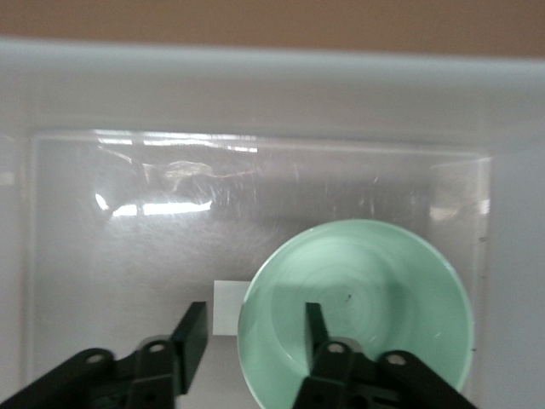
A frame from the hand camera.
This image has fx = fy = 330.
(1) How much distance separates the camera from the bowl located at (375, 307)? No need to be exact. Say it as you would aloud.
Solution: eight inches
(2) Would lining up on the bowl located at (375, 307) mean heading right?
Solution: yep
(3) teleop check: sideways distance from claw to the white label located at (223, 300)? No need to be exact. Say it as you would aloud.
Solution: left one inch
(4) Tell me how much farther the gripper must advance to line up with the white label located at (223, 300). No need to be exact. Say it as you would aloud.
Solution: two inches
